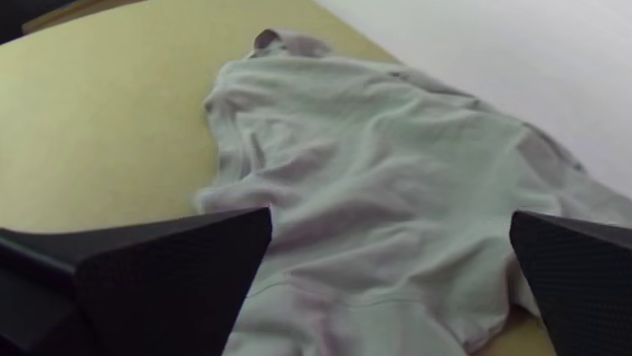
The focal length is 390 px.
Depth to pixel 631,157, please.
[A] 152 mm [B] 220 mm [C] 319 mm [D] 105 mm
C
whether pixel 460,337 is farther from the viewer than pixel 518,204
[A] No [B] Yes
A
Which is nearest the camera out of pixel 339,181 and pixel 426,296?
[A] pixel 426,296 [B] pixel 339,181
A
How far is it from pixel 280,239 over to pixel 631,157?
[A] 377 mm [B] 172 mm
A
